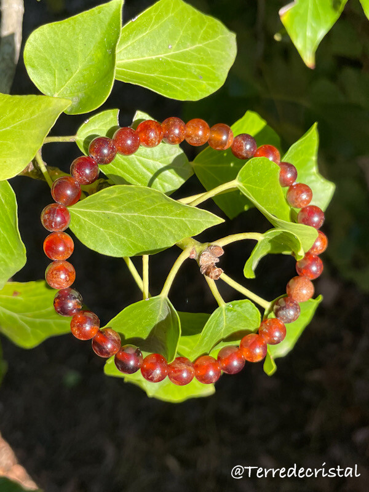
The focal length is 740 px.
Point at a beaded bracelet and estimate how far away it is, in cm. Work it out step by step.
Location: (107, 336)
Edges: (53, 183), (294, 318)
Span in the image = √((294 - 53)² + (318 - 183)²) = 276 px
Real span ≈ 6.0 cm
Depth = focal length × real span / span in the image = 740 × 6.0 / 276 = 16.1 cm
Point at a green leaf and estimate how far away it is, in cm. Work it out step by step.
Location: (135, 221)
Edges: (71, 221), (222, 221)
Span in the image = 222 - 71 = 151 px
Real span ≈ 3.0 cm
Depth = focal length × real span / span in the image = 740 × 3.0 / 151 = 14.7 cm
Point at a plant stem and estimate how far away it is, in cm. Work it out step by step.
Location: (245, 291)
Edges: (220, 275), (269, 307)
Span in the image = √((269 - 220)² + (307 - 275)²) = 59 px
Real span ≈ 1.3 cm
Depth = focal length × real span / span in the image = 740 × 1.3 / 59 = 16.3 cm
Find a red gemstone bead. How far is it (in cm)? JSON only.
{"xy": [58, 246], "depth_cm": 15.4}
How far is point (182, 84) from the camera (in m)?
0.16
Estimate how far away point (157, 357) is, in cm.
15.7
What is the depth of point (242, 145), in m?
0.17
